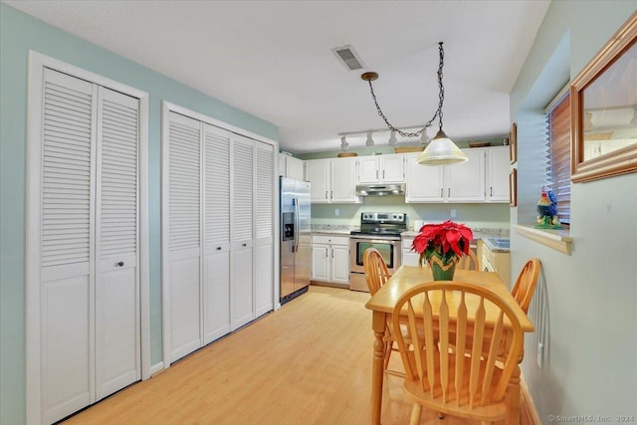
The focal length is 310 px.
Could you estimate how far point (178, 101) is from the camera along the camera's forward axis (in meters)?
2.71

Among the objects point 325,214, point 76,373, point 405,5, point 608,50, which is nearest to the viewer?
point 608,50

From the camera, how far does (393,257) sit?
475 cm

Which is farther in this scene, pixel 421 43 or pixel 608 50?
pixel 421 43

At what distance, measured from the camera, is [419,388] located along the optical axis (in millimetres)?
1464

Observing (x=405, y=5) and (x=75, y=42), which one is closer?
(x=405, y=5)

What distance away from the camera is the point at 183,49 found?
84.8 inches

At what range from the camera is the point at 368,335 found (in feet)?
10.6

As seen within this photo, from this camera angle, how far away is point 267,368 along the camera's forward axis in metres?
2.58

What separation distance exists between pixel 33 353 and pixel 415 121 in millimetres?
3983

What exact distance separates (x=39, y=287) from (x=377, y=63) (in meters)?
2.62

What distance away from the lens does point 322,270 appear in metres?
5.30

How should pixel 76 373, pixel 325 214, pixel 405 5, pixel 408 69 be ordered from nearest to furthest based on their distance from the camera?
pixel 405 5
pixel 76 373
pixel 408 69
pixel 325 214

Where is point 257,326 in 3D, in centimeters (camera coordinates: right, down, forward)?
(-68, 128, 351)

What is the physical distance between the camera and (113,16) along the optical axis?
1.80m

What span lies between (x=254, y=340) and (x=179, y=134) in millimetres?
2075

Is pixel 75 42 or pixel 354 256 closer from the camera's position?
pixel 75 42

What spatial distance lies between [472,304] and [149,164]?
2455 mm

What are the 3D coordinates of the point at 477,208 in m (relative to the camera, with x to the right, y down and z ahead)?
(2.46, -0.06, 4.86)

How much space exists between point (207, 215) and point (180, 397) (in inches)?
59.9

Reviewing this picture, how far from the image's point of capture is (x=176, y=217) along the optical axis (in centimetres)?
271

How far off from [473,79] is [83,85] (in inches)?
114

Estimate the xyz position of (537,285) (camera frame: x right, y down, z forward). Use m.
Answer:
(1.32, 0.44, 1.89)
